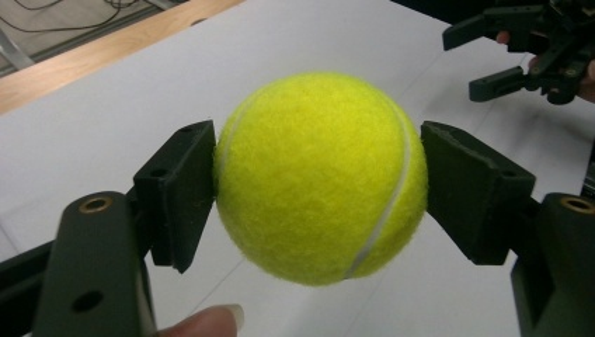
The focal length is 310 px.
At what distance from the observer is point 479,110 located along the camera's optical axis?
14.42 inches

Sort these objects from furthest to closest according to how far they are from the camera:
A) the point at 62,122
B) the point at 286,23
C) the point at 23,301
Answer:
the point at 286,23, the point at 62,122, the point at 23,301

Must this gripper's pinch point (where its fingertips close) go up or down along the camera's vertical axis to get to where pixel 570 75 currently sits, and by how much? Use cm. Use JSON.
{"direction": "up", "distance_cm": 7.1}

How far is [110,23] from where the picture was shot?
164.6 centimetres

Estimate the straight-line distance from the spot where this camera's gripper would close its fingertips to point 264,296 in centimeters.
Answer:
15.5

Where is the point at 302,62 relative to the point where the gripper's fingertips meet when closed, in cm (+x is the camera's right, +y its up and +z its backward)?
(0.2, 13.4, -29.1)

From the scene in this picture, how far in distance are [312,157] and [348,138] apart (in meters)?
0.01

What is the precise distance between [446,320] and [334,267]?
18.5 centimetres

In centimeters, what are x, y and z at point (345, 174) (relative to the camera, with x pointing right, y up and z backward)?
(1.3, -0.2, -8.4)

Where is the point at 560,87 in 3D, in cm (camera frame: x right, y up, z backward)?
(21.8, 6.7, -25.1)

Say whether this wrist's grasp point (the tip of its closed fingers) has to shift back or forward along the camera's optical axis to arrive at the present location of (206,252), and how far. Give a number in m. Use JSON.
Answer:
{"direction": "forward", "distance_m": 0.133}

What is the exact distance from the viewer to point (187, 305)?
0.22m

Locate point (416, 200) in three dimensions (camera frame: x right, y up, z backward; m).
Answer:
(0.037, -0.010, -0.094)

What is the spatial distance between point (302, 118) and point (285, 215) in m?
0.03

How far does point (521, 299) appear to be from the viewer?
72mm

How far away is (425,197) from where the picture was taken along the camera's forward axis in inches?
3.94

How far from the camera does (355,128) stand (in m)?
0.09

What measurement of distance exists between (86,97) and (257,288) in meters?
0.29

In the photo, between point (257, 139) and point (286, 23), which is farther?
point (286, 23)

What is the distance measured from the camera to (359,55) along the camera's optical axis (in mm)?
418

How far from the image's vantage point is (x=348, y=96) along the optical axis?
92mm

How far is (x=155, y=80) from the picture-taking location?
35.7 centimetres

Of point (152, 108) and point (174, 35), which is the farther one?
point (174, 35)

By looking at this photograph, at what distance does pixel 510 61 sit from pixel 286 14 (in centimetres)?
33.1

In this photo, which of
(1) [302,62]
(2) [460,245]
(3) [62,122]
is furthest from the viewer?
(1) [302,62]

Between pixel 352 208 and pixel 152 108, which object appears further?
pixel 152 108

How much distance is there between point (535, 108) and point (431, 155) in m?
0.38
